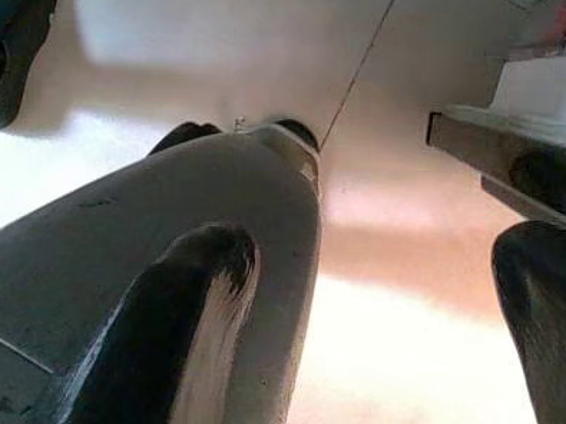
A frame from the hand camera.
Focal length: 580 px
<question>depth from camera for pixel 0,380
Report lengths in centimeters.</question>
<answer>9.7 centimeters</answer>
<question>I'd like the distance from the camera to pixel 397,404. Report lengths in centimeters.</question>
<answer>67.8 centimeters</answer>
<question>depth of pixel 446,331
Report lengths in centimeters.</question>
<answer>65.0 centimeters</answer>
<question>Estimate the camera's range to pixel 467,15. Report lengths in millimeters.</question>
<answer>565 millimeters</answer>
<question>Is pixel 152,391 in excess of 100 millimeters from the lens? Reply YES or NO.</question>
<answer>NO</answer>
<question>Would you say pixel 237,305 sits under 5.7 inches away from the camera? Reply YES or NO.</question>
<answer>YES</answer>
